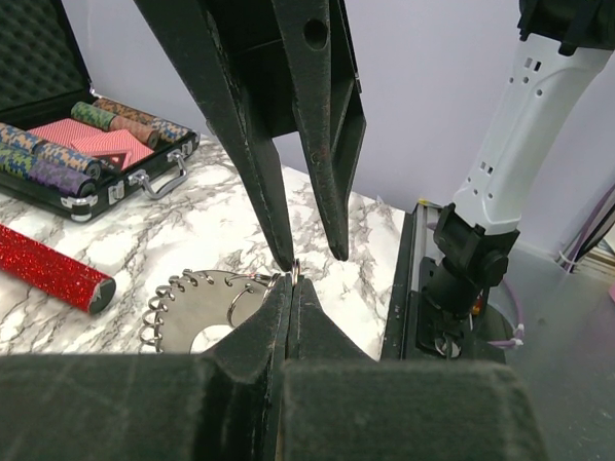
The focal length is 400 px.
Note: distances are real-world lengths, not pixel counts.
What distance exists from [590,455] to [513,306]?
0.735 ft

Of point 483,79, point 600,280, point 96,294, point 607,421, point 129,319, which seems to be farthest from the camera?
point 600,280

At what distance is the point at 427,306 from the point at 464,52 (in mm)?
426

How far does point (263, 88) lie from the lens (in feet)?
0.546

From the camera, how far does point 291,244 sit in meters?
0.164

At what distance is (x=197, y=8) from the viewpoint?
0.133 meters

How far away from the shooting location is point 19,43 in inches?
23.83

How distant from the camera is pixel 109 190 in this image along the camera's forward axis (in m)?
0.506

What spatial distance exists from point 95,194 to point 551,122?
0.499m

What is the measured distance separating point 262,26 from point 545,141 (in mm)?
338

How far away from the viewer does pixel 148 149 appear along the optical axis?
63.3 centimetres

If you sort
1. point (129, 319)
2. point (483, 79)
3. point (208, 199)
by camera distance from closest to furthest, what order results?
point (129, 319) < point (208, 199) < point (483, 79)

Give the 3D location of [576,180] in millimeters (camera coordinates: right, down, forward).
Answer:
(468, -88, 690)

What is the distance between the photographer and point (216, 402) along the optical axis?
0.138 feet

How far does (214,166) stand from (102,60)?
38.1 centimetres

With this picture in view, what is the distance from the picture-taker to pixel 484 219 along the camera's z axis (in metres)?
0.431

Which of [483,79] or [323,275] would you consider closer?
[323,275]

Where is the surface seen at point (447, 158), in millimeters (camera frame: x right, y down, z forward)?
(264, -135, 754)

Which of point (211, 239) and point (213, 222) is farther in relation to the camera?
point (213, 222)

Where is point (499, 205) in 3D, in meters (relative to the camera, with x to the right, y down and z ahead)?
(0.202, -0.026, 0.421)

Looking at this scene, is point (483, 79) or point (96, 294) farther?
point (483, 79)

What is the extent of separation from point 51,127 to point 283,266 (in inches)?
24.34

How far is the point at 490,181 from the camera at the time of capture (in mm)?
416
